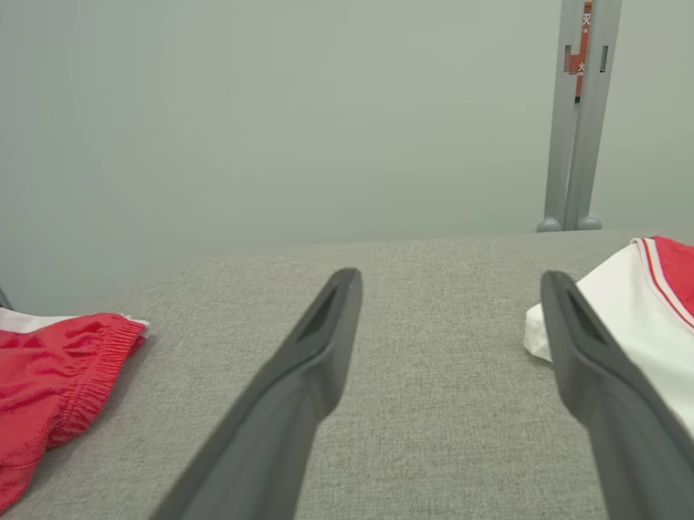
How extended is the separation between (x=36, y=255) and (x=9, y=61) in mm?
319

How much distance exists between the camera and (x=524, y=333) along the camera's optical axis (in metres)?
0.250

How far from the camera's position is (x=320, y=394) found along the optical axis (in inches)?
3.19

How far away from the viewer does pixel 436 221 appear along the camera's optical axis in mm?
709

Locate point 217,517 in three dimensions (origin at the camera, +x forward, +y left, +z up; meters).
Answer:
(0.059, 0.016, -0.032)

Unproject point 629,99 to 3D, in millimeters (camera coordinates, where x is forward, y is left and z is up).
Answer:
(569, -402, 233)

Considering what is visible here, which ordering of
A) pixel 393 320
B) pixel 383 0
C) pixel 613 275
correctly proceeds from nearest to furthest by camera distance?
pixel 613 275 → pixel 393 320 → pixel 383 0

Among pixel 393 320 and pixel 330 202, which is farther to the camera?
pixel 330 202

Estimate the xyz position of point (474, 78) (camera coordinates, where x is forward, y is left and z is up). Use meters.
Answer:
(0.593, -0.175, 0.253)

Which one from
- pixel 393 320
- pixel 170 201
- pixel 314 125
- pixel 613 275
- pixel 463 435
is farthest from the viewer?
pixel 170 201

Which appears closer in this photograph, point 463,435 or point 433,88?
point 463,435

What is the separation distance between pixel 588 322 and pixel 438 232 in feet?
2.126

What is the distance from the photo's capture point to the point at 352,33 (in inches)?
23.31

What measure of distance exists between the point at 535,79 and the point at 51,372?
0.608m

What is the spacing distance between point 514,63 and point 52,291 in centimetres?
87.0

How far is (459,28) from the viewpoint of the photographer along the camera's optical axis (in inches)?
22.28

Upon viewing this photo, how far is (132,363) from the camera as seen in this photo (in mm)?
318

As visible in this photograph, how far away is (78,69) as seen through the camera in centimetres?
67.5

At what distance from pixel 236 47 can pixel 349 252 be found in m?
0.381

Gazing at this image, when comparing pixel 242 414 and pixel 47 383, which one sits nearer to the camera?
pixel 242 414

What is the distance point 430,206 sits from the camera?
0.697m

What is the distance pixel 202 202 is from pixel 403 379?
0.583m

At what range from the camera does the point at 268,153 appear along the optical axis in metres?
0.696
